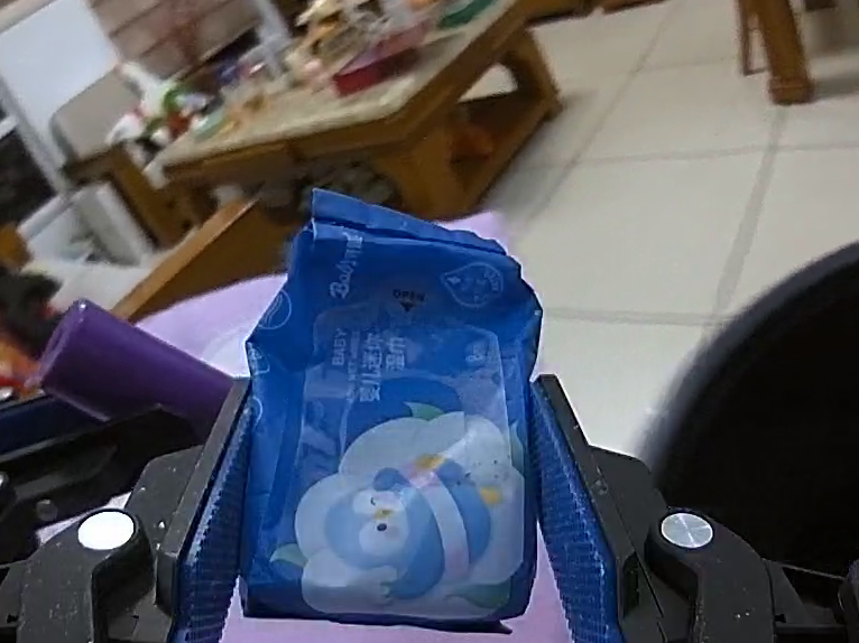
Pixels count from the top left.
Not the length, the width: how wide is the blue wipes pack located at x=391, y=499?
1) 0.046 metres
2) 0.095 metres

1

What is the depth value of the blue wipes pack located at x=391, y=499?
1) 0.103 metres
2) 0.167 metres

1

